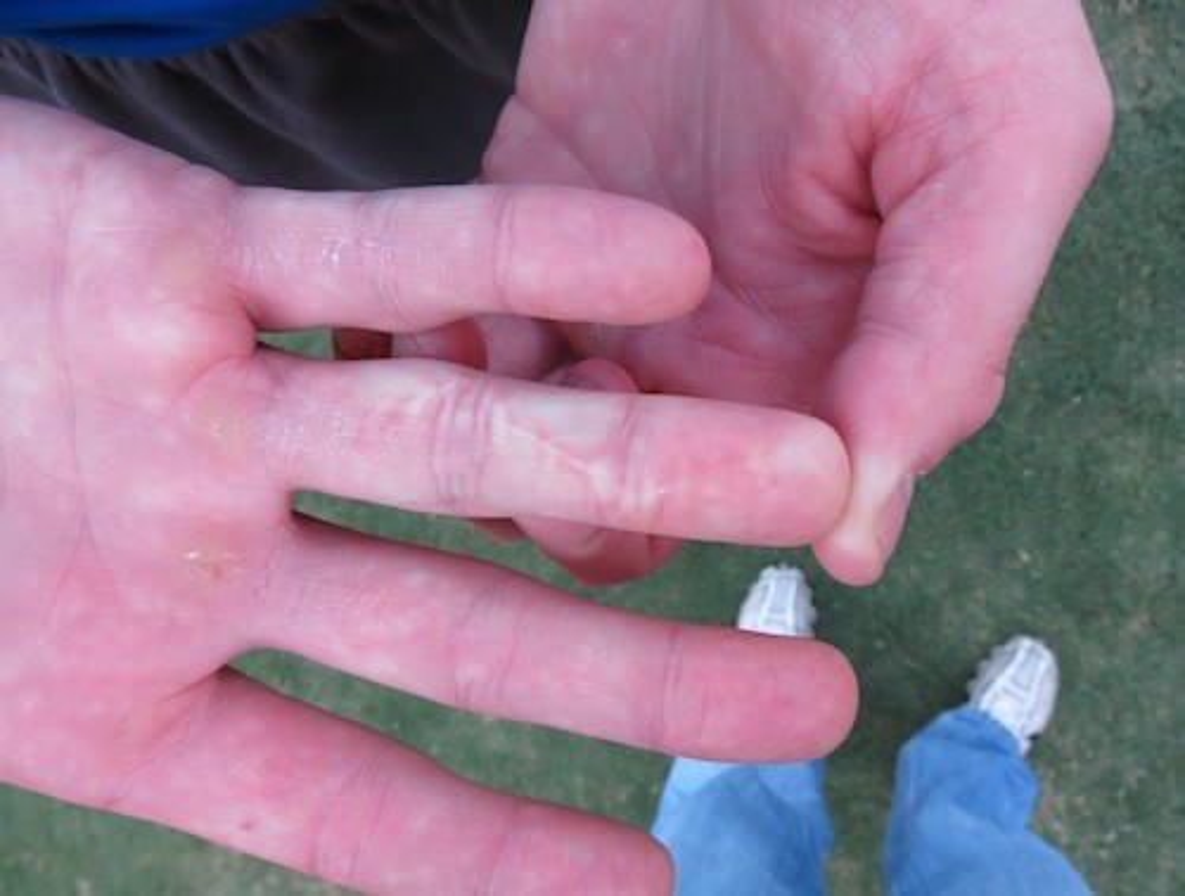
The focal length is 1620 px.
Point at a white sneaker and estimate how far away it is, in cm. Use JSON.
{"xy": [1017, 688], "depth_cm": 208.0}
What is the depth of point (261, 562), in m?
1.36
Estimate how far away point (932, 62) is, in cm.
128.4
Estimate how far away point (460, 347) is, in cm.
137.1
